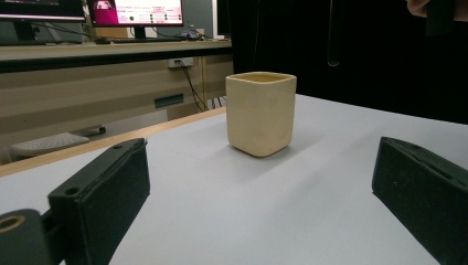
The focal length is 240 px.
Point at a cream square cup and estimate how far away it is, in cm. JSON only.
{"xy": [261, 91], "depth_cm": 30.2}
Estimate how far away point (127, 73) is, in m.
1.368
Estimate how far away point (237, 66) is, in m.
1.565
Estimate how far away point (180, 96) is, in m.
1.634
